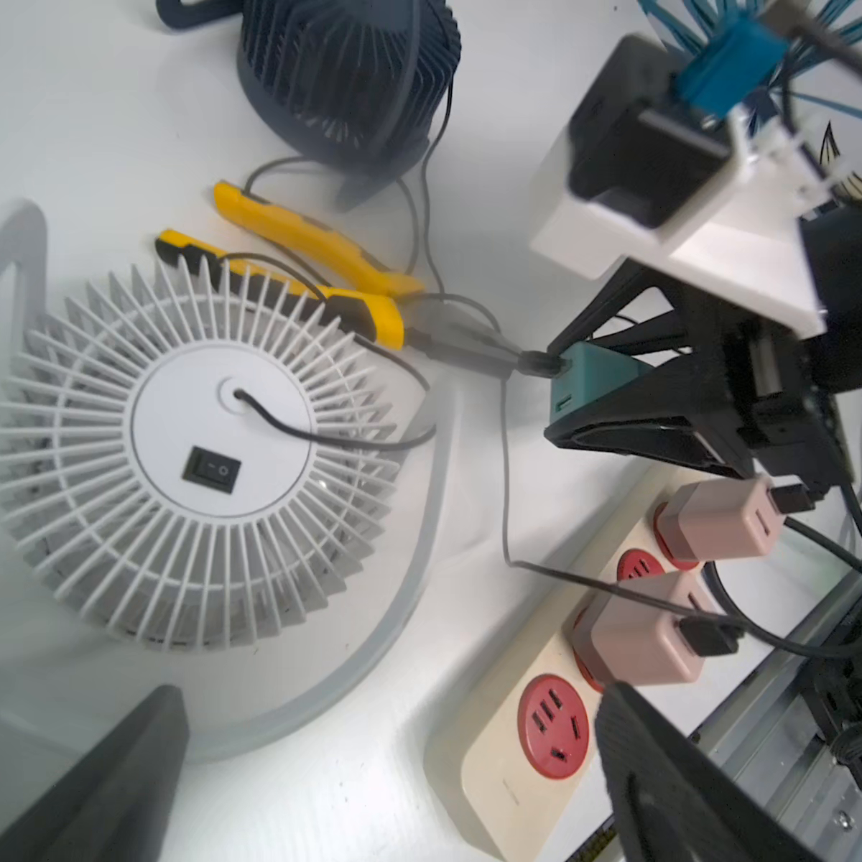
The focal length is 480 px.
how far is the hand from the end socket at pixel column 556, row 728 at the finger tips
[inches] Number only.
5.8
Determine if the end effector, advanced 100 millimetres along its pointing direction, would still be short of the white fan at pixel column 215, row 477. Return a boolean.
False
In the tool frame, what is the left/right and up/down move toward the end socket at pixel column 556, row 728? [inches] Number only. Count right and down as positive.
[2.8, 4.3]
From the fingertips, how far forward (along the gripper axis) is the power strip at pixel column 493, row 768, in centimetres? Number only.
5.1
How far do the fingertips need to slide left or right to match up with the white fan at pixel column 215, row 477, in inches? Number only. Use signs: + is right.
-2.1
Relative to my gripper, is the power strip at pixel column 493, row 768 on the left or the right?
right
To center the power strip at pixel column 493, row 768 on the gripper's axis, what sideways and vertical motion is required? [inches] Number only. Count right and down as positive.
[1.6, 4.3]
